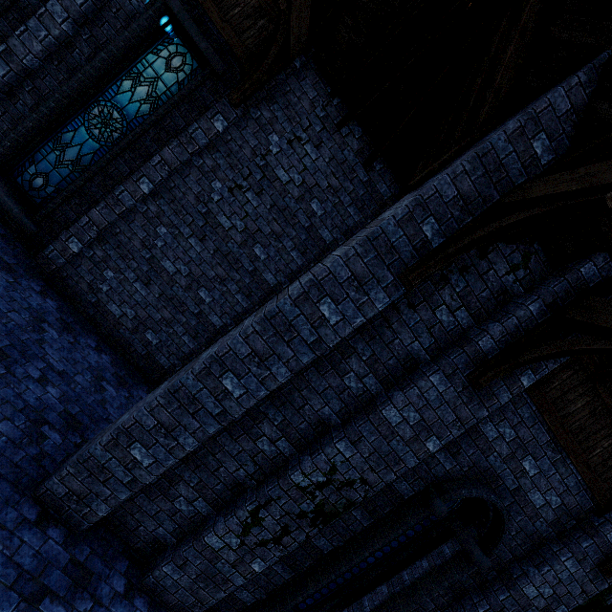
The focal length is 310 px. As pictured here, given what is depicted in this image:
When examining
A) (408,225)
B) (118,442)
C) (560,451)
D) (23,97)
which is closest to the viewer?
(408,225)

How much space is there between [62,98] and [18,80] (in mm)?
783

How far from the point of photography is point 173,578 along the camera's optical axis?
4254 mm

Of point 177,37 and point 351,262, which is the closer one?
point 351,262

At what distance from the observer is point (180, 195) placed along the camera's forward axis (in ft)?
20.8

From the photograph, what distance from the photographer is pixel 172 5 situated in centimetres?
571

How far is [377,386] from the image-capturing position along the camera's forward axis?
4.18 m

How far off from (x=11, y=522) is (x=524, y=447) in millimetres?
6727

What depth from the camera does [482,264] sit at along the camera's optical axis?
3930mm

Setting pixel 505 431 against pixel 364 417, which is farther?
pixel 505 431

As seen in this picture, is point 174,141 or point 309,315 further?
point 174,141

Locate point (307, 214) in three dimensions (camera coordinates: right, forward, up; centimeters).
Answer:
(3, 657, 196)

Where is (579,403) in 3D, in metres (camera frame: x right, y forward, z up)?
(3.95, 4.41, -1.40)

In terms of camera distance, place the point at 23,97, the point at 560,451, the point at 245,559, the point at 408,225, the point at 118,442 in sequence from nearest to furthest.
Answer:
the point at 408,225 < the point at 118,442 < the point at 245,559 < the point at 560,451 < the point at 23,97

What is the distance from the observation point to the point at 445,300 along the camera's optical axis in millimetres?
3996

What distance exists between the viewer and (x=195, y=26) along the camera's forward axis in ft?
19.0

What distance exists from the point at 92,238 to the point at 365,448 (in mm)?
6591

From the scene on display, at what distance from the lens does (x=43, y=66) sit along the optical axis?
19.4ft

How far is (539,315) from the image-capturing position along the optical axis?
3.80 meters

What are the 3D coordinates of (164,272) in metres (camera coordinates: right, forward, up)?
(-3.05, 6.62, 0.73)

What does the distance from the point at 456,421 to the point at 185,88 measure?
753cm

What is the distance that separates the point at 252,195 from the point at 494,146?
14.6 ft

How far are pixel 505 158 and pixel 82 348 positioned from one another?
7.62 m
